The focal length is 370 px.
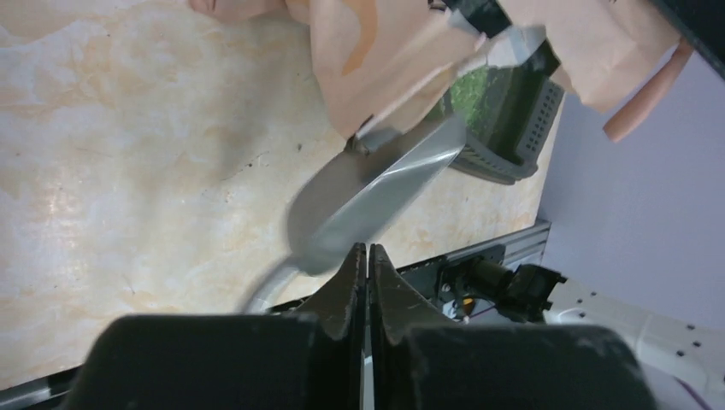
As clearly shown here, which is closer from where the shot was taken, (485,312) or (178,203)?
(178,203)

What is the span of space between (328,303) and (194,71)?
252mm

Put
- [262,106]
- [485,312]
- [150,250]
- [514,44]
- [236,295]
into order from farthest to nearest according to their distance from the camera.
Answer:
[485,312]
[236,295]
[262,106]
[150,250]
[514,44]

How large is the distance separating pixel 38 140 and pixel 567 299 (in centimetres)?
57.0

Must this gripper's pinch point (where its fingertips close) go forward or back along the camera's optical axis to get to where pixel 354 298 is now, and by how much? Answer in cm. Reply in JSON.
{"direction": "back", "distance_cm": 5.9}

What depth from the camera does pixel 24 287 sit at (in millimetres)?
240

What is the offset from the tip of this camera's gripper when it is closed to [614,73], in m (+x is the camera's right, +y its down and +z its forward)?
(0.138, -0.094, 0.057)

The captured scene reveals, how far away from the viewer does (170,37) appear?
10.02 inches

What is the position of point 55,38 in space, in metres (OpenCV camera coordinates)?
(-0.185, -0.098, 0.216)

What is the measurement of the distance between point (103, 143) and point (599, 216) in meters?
0.838

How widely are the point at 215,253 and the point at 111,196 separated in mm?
93

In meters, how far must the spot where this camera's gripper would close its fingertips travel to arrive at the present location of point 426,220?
0.379

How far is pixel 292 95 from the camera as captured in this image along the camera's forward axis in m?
0.329

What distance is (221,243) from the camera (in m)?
0.323

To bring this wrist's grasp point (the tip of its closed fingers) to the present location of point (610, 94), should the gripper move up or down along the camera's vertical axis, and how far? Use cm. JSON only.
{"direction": "up", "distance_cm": 8.2}

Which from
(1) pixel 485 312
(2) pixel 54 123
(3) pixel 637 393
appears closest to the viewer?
(3) pixel 637 393

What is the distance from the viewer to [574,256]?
807 millimetres

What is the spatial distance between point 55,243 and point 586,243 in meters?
0.869

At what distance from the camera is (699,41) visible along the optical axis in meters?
0.190

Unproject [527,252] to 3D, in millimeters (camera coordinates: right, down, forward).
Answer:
(346, 103, 799)

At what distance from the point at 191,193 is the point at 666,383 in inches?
34.69

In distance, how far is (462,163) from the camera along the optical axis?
0.417 m

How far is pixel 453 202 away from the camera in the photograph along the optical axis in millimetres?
552

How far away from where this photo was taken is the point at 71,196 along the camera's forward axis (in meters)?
0.243

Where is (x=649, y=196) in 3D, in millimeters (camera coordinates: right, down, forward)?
(532, -15, 692)

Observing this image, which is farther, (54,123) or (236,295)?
(236,295)

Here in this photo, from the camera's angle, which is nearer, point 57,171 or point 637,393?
point 637,393
